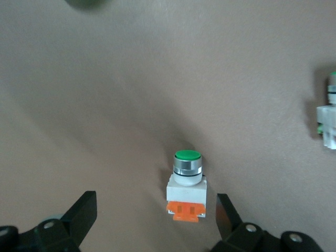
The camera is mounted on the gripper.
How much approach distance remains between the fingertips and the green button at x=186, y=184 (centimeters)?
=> 2.0
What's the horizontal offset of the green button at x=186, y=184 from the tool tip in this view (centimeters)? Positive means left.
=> -2.5
